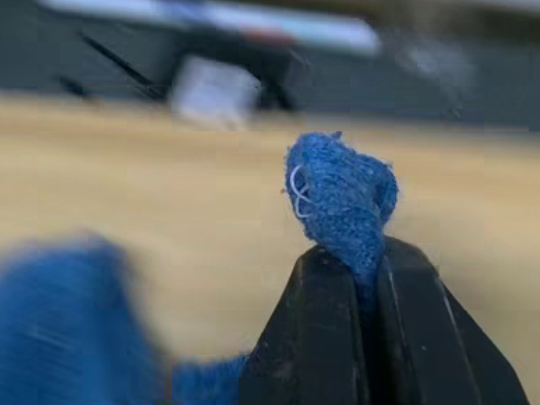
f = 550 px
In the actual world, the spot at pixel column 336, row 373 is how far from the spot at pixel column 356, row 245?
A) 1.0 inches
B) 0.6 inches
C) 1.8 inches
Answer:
A) 1.0 inches
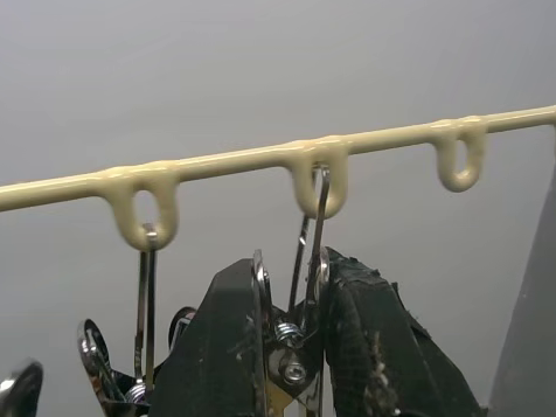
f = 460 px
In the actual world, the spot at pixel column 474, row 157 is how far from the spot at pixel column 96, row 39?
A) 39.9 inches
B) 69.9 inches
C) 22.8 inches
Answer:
C) 22.8 inches
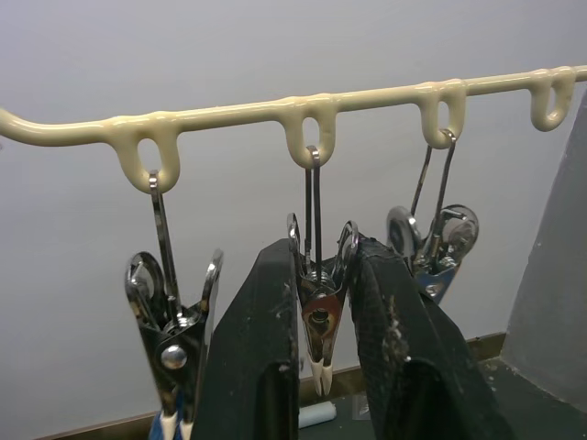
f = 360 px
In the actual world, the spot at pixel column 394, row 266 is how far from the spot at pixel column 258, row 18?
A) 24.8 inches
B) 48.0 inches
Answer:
A) 24.8 inches
